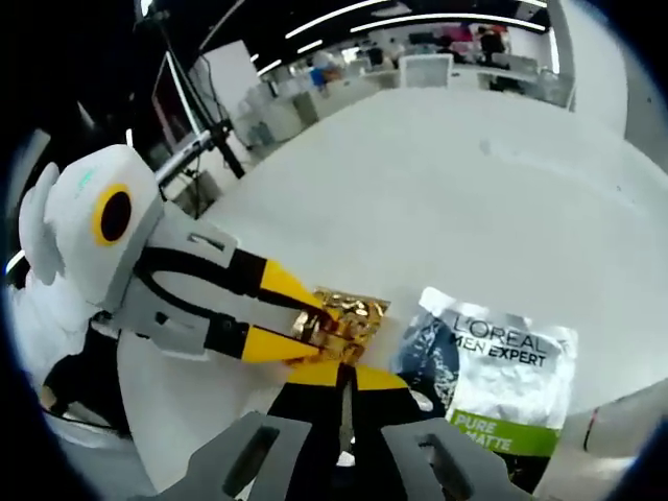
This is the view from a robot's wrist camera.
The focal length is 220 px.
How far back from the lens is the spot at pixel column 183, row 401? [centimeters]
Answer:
Around 12.9 centimeters.
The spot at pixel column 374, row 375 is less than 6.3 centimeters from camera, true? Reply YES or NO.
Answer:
NO
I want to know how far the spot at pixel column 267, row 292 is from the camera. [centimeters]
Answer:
It's roughly 12.9 centimeters from the lens.
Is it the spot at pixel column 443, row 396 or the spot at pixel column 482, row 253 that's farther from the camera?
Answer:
It's the spot at pixel column 482, row 253.
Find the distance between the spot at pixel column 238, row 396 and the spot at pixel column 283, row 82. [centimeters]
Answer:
Approximately 332.9 centimeters.
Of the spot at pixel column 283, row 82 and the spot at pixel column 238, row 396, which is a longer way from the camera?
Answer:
The spot at pixel column 283, row 82.
